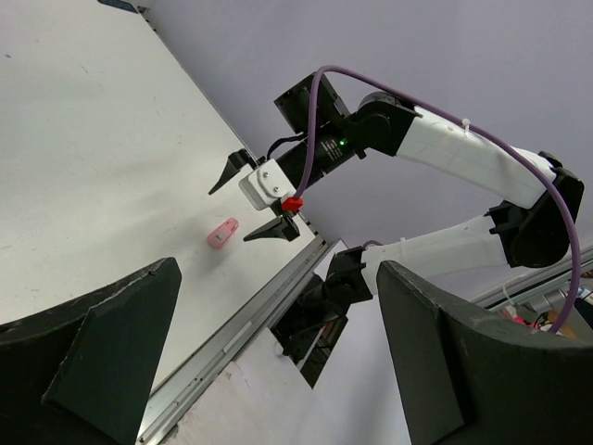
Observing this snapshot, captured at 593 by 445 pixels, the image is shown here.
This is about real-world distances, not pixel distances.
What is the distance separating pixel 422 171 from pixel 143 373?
0.75 metres

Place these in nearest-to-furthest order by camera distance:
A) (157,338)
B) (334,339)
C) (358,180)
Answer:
(157,338) < (334,339) < (358,180)

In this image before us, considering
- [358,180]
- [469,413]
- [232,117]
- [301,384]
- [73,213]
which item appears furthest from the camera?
[232,117]

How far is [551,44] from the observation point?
62.4 cm

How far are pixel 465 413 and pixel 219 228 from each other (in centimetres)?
54.0

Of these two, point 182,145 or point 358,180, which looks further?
point 358,180

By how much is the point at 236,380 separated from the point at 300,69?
25.44 inches

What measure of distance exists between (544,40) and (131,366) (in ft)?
2.63

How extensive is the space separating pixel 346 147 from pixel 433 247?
7.44 inches

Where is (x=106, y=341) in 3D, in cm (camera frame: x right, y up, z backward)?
(-4.8, -3.0, -9.3)

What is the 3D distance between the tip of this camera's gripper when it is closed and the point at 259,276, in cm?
47.4

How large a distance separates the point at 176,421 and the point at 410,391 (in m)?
0.36

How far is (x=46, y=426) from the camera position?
2.90 inches

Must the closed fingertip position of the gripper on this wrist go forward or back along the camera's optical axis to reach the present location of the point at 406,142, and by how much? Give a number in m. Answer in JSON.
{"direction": "forward", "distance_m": 0.282}

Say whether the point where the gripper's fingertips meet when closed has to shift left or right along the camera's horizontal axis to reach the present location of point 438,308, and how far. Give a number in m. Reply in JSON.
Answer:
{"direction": "right", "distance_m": 0.043}

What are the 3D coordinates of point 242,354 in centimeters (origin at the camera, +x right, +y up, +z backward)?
(-6.5, -17.6, -49.7)

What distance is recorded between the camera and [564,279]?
2.278ft

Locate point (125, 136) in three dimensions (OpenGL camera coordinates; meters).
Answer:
(-0.262, 0.143, -0.578)

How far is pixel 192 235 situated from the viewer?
1.840ft

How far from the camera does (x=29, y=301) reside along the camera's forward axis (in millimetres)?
354

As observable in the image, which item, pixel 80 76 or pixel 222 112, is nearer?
pixel 80 76

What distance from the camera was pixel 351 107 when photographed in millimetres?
785

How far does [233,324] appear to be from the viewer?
522 millimetres

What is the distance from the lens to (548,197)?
42.0 cm

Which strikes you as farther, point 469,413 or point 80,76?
point 80,76

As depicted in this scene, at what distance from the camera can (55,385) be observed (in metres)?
0.07

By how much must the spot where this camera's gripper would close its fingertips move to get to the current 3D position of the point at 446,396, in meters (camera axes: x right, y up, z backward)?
(0.042, -0.023, 0.065)
